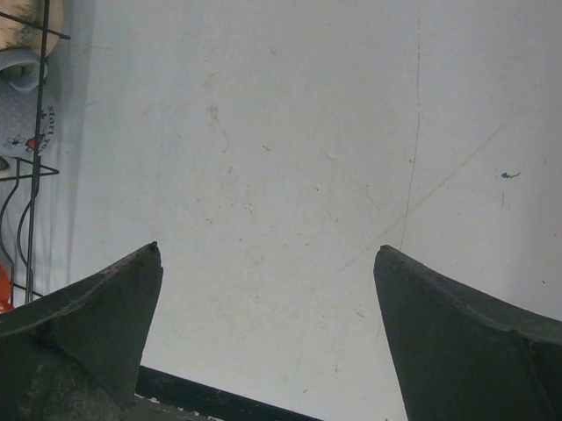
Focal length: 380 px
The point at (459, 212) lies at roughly 29.6 centimeters from the camera.
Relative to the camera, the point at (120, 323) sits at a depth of 10.7 centimeters.
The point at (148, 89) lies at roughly 33.4 centimeters from the camera.
